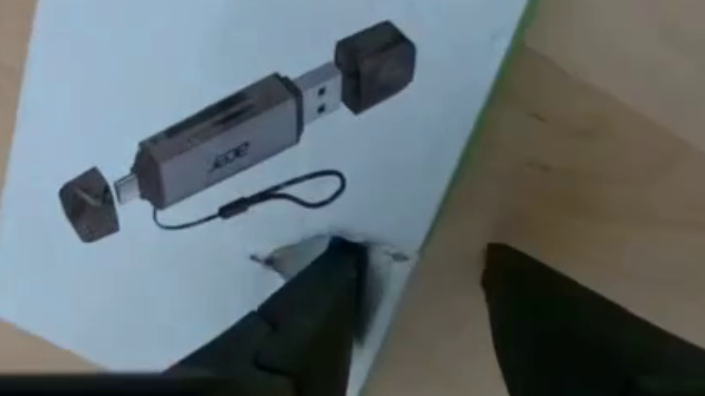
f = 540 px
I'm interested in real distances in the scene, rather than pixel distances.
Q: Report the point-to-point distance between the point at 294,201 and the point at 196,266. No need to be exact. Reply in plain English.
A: The distance of the point at 294,201 from the point at 196,266 is about 25 millimeters.
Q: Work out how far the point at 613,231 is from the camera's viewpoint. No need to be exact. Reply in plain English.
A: The point at 613,231 appears at a camera distance of 94 millimeters.
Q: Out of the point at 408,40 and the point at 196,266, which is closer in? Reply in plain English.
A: Comparing how far the point at 408,40 and the point at 196,266 are from the camera, the nearer is the point at 408,40.
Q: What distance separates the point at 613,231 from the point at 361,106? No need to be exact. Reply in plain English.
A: The distance from the point at 613,231 to the point at 361,106 is 49 millimeters.
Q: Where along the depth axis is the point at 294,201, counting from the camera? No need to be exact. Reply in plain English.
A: The depth at the point at 294,201 is 99 millimeters.
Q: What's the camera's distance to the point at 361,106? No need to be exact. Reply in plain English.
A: Looking through the camera, the point at 361,106 is about 91 millimeters away.
